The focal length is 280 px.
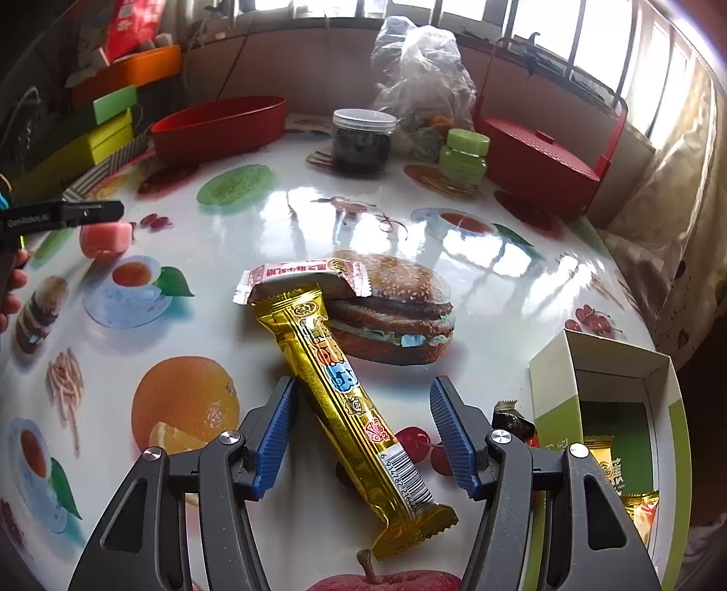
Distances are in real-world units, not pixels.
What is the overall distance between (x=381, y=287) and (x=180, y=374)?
129 mm

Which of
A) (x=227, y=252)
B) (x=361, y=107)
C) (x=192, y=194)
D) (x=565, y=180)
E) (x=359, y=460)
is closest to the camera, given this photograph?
(x=359, y=460)

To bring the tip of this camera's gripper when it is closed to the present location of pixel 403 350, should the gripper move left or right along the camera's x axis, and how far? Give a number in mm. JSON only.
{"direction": "right", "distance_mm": 21}

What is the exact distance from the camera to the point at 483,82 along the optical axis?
0.914ft

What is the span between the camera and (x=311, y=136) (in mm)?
349

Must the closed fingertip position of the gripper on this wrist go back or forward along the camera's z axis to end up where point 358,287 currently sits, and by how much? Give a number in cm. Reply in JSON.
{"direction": "forward", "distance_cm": 2.4}

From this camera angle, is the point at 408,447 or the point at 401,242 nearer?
the point at 408,447

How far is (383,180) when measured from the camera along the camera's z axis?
269 mm

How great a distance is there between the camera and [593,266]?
233 mm

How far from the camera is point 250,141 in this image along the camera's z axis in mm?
292

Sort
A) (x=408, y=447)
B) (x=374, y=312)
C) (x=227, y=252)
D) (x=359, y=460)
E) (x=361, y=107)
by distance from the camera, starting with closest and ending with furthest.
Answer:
(x=359, y=460), (x=408, y=447), (x=374, y=312), (x=227, y=252), (x=361, y=107)

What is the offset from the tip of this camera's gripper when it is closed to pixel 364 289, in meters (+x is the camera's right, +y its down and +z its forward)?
(0.000, -0.047, 0.025)

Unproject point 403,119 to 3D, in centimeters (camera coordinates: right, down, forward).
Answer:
(5.3, -24.3, 29.5)

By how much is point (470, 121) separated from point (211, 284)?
0.36 m

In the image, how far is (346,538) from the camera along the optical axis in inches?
3.43

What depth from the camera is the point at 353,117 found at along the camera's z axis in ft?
0.80

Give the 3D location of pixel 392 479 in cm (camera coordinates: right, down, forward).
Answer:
(1.1, 5.9, 8.5)

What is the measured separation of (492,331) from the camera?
0.529 ft

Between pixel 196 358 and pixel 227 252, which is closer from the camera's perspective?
pixel 196 358

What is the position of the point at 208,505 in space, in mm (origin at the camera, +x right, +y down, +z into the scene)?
(-36, 46, 46)

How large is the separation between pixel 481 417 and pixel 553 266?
207 mm

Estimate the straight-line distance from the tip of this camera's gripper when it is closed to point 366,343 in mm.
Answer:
25

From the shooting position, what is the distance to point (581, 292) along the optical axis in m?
0.20

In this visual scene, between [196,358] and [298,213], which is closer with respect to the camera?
[196,358]

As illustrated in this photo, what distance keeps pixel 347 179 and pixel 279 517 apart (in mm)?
278

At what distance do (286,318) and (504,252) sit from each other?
0.618 feet

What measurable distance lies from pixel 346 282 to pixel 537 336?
0.431 ft
